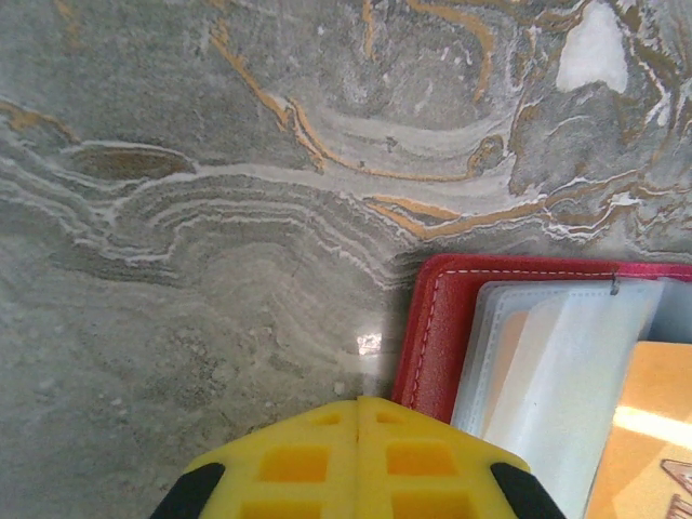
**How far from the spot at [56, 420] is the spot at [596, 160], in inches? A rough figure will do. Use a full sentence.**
The vector from the spot at [596, 160] to the spot at [56, 420] has a length of 5 in.

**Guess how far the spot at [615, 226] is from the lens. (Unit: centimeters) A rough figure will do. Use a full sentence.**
Along the camera's viewing axis, the spot at [615, 226] is 11 cm out.

